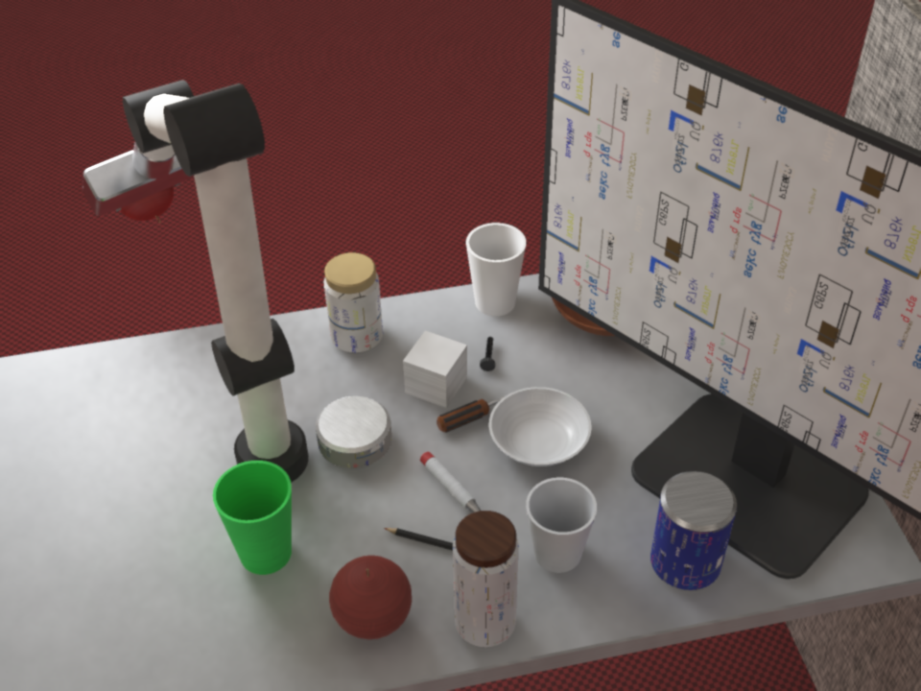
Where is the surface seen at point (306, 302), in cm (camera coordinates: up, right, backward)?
(9.1, -32.8, -253.5)

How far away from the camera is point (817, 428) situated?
1.187m

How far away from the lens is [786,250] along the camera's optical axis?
1.090m

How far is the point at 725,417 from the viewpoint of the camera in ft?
4.508

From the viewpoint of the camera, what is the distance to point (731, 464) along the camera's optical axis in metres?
1.325

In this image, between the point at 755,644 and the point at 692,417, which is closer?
the point at 692,417

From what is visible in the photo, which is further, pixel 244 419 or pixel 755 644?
pixel 755 644

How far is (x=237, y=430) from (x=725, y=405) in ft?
1.865

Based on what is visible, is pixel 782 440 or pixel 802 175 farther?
pixel 782 440

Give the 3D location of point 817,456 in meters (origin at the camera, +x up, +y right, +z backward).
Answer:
(-0.113, 0.363, -1.210)

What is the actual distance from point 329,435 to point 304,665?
0.268 m

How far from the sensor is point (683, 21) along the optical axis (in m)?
3.317

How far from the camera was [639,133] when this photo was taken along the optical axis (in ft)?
3.746

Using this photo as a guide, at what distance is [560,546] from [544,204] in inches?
14.61

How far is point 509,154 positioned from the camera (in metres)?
2.896

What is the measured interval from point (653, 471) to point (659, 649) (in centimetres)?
72.9

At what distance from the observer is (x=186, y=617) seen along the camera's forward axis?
1.208 m
